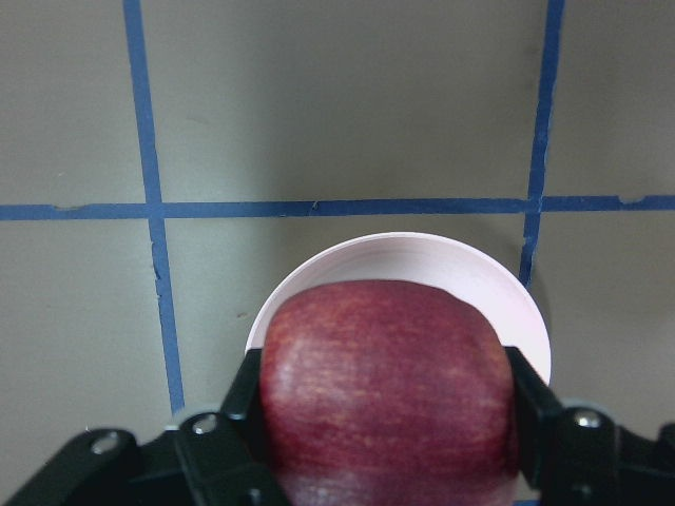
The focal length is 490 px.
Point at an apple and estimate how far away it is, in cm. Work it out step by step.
Position in the image: (387, 384)
Opposite edges: (261, 392), (513, 392)
Apparent size = 513 - 261 = 252 px
True size: about 6.5 cm
Depth = focal length * true size / apparent size = 490 * 6.5 / 252 = 12.6 cm
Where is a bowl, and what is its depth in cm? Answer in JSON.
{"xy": [427, 258], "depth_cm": 30.7}
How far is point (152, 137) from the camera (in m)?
0.297
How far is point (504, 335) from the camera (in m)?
0.330
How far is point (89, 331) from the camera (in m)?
0.332
